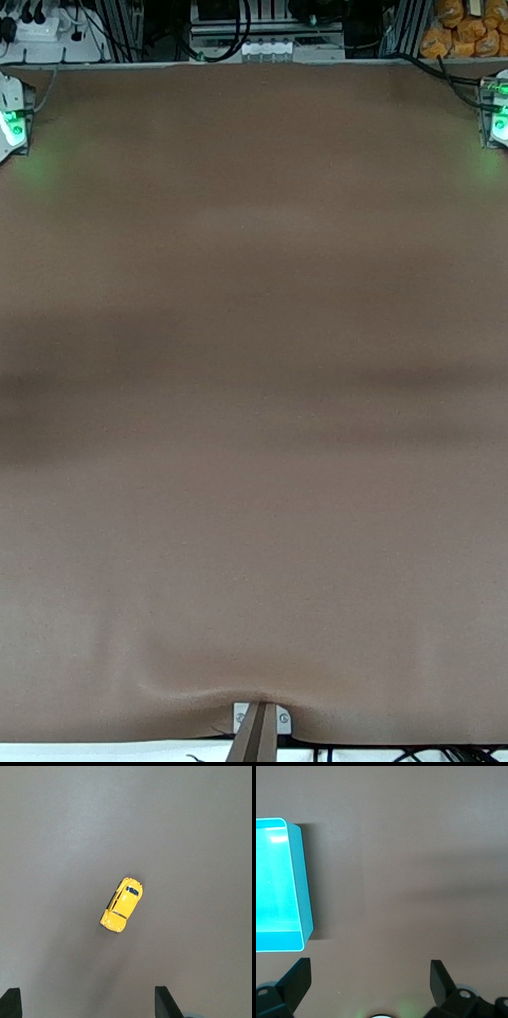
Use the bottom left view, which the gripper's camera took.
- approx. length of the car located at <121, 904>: 105 mm
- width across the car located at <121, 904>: 46 mm
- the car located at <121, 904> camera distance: 414 mm
